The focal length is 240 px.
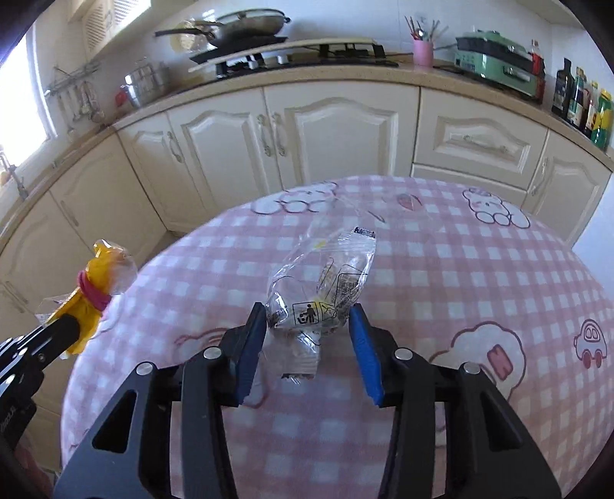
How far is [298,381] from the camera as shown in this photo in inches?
4.40

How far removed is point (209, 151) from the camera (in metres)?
0.731

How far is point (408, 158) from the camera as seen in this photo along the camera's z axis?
22.19 inches

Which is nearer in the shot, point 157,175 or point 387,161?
point 387,161

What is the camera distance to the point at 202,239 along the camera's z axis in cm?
19.2

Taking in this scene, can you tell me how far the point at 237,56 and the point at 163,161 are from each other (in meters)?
0.522

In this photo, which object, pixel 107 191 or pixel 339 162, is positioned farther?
pixel 107 191

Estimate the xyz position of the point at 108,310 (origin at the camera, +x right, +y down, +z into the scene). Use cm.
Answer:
(-17.6, 5.4, 15.1)

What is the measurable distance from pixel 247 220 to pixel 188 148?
0.747 m

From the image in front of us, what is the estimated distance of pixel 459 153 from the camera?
492mm

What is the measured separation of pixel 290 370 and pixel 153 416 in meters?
0.069

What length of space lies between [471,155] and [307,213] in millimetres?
568

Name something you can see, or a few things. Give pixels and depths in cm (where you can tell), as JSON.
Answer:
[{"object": "pink checked tablecloth", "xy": [460, 268], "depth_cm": 14.3}, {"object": "clear wrapper", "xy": [326, 284]}]

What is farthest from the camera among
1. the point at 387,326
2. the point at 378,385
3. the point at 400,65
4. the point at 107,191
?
the point at 107,191

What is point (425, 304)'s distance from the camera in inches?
5.16

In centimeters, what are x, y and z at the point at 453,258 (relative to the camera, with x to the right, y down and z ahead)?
(10.8, 0.6, 14.9)

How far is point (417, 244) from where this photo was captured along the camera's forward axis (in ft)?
0.531

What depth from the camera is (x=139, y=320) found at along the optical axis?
0.143 meters
